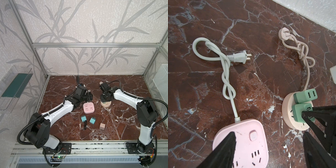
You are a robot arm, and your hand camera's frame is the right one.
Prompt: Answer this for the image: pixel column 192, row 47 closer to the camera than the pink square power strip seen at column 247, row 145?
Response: No

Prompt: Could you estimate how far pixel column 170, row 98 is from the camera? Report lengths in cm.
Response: 20.3

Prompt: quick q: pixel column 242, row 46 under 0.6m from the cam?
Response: Yes

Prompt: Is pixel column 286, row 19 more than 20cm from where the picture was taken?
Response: Yes

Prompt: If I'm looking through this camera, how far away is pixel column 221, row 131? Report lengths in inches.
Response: 7.3

